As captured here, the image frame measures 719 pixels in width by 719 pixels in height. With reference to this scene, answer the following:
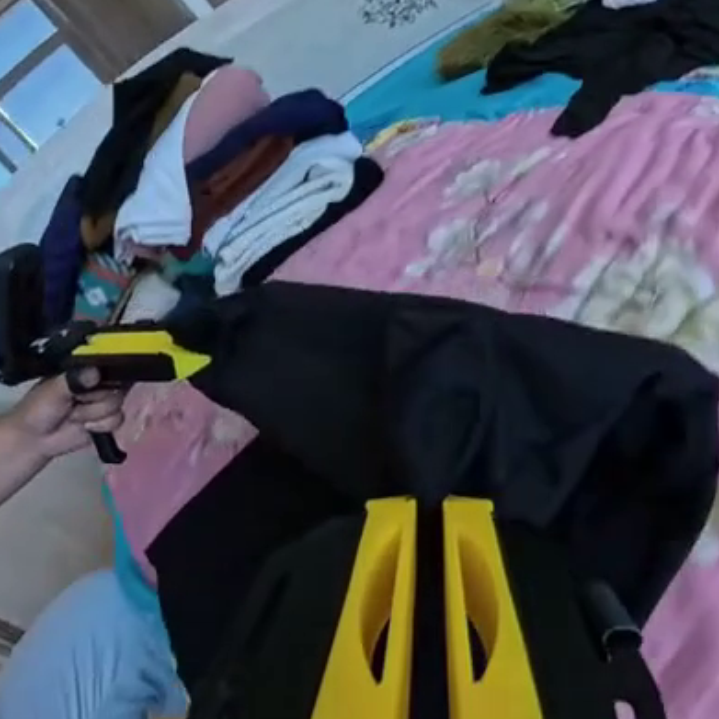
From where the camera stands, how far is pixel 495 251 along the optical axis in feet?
1.732

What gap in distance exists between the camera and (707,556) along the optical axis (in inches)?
7.70

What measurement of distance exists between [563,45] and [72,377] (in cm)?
98.0

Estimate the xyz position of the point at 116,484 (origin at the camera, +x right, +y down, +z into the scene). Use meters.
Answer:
(-0.365, 0.166, 0.711)

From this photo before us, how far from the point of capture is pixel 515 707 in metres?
0.058

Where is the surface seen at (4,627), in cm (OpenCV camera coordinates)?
(-132.1, 84.8, 144.7)

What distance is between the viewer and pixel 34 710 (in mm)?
419

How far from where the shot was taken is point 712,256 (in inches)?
13.52

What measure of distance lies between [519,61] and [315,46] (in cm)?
86.0

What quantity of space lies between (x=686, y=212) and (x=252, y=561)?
47.2 centimetres

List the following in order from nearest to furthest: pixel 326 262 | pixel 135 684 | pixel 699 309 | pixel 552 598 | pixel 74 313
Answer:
1. pixel 552 598
2. pixel 699 309
3. pixel 135 684
4. pixel 326 262
5. pixel 74 313

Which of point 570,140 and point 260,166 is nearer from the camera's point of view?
point 570,140

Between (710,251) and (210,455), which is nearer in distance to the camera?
(710,251)

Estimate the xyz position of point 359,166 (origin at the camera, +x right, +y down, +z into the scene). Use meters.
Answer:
(-0.006, -0.335, 0.885)

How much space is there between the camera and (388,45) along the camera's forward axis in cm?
161.5

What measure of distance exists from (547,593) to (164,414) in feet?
2.385

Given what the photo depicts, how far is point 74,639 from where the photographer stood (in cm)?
50.6

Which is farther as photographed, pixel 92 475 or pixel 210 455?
pixel 92 475

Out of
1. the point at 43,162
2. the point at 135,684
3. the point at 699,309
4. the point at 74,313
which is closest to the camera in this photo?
the point at 699,309

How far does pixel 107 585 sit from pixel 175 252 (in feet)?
1.837

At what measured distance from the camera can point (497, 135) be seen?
0.763 m

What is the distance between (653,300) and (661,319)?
23 millimetres

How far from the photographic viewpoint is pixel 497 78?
95.5cm
